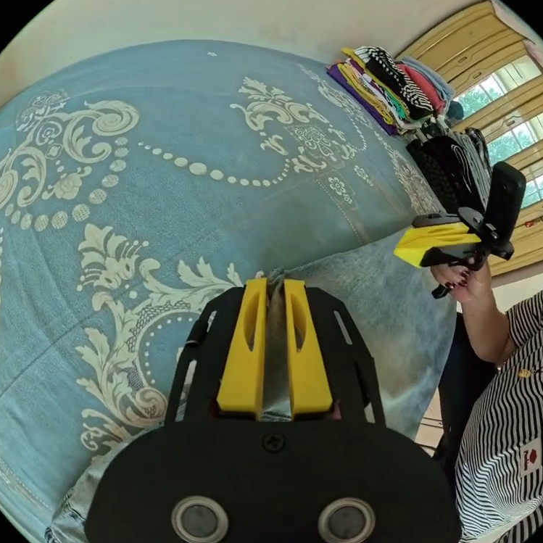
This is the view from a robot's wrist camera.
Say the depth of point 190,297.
0.181 metres
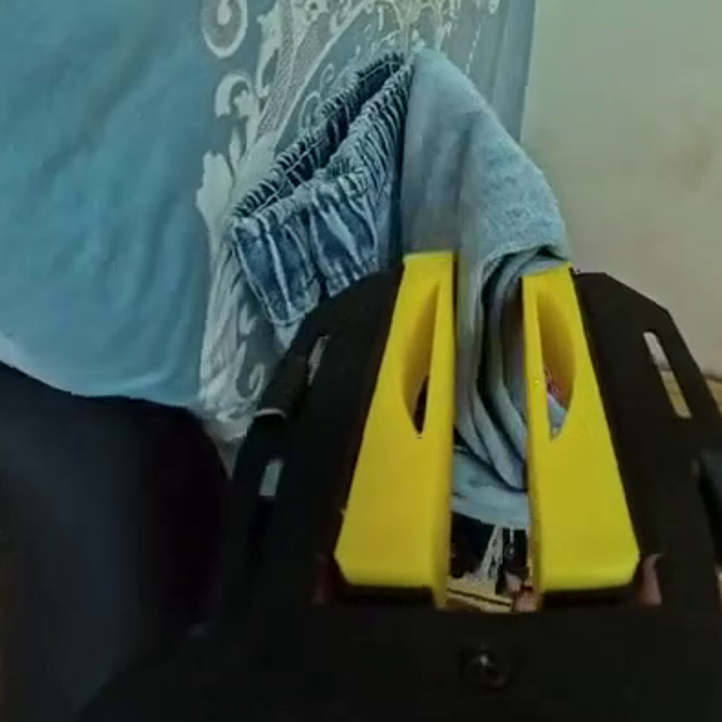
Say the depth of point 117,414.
0.269 metres
